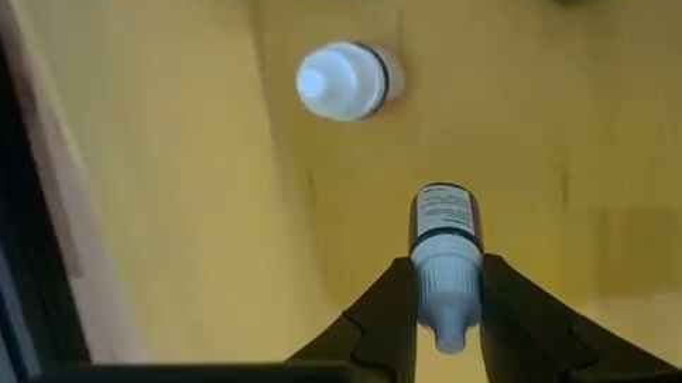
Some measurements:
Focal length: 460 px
**Which vertical adjustment, up or down in the camera picture, aims the jaws straight at the small bottle at pixel x=445, y=225?**
Up.

